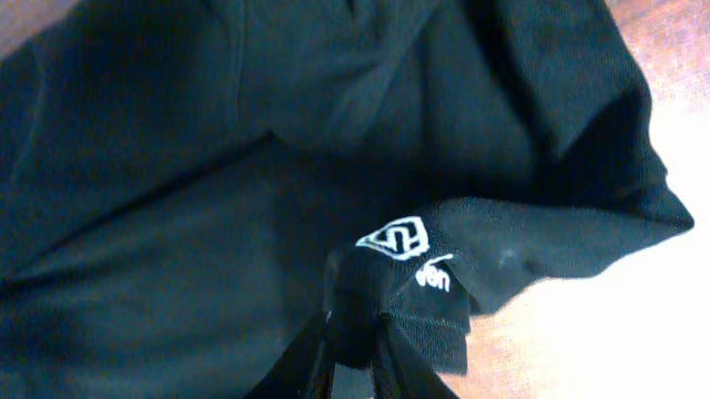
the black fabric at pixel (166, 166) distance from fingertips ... 16.7 cm
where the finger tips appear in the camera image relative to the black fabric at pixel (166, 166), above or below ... below
